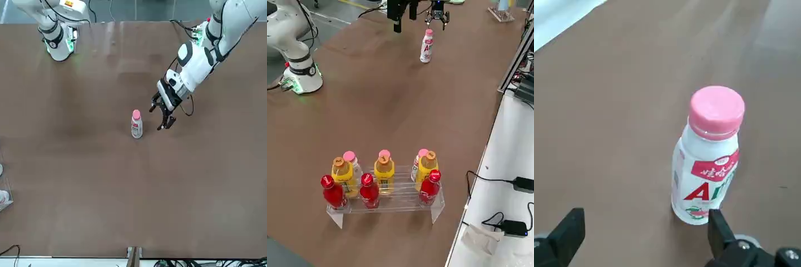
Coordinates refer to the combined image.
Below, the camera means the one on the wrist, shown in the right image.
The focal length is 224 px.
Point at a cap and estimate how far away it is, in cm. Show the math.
Pixel: (716, 109)
Opposite edges: (689, 111), (743, 115)
Apparent size = sqrt((743 - 689)^2 + (115 - 111)^2) = 54 px
Physical size: about 3.8 cm
Distance from the camera = focal length * physical size / apparent size = 224 * 3.8 / 54 = 15.8 cm
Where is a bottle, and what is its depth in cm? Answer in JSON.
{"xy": [704, 178], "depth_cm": 20.2}
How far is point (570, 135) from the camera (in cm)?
40.9
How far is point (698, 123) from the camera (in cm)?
16.3
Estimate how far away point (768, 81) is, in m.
0.47
